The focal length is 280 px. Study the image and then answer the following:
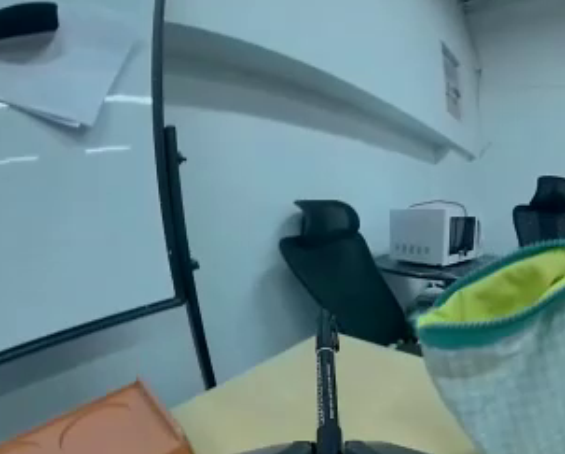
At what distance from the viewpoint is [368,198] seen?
141.3 cm

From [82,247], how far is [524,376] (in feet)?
1.833

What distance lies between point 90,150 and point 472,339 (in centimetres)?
54.7

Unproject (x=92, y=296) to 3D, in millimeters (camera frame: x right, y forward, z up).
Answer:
(-318, 420, -97)

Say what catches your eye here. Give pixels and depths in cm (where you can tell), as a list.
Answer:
- pouch [523,354]: 11.5 cm
- dark pen [325,404]

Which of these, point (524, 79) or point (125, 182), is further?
point (524, 79)

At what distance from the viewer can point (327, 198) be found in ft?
4.016

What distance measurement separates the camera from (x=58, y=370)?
558mm

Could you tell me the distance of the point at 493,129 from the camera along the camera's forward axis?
7.371 feet

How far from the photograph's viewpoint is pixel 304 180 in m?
1.139

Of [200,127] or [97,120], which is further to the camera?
[200,127]

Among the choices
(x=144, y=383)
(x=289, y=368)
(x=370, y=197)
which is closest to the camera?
(x=144, y=383)

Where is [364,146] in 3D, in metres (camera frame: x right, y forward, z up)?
(0.397, 1.401, 0.411)

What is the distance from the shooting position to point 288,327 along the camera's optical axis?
41.94 inches

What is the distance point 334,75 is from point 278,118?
0.261m

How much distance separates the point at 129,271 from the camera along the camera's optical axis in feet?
1.523

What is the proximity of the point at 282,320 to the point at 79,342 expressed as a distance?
69.6 cm

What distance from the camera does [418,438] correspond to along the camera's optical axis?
0.715 feet
